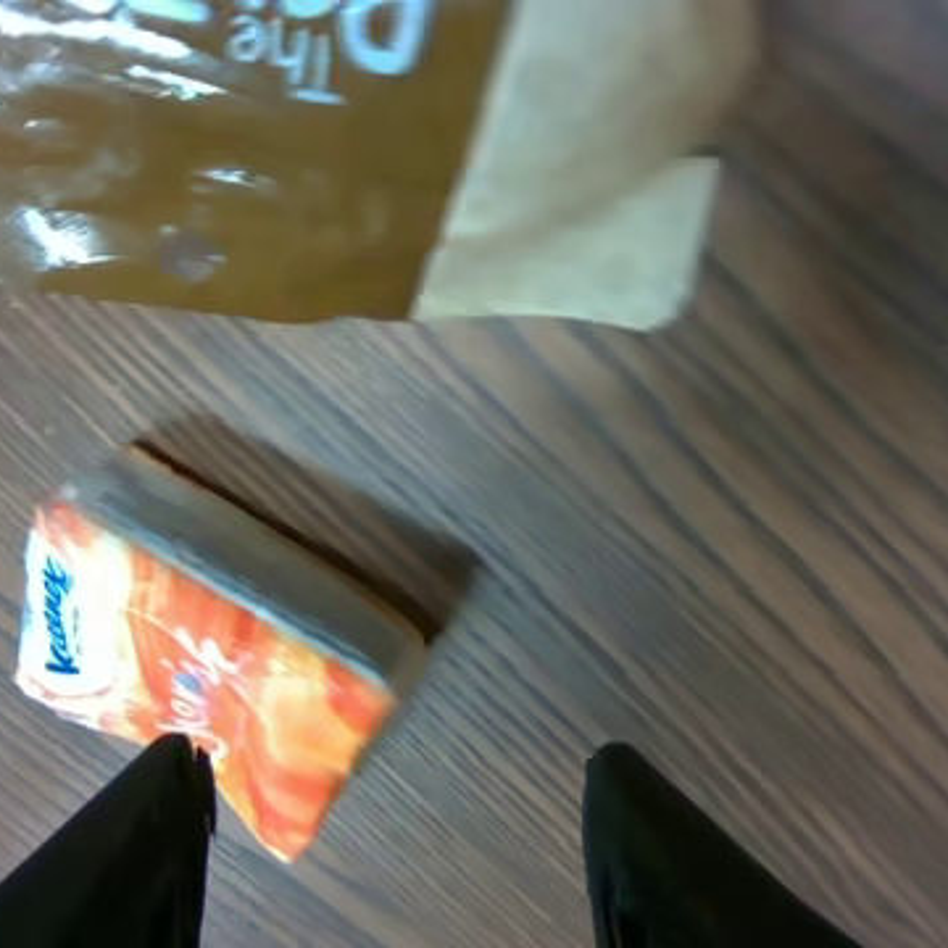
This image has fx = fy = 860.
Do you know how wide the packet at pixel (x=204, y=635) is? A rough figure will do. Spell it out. Five centimetres
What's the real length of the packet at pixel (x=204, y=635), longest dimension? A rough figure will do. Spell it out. Seven centimetres
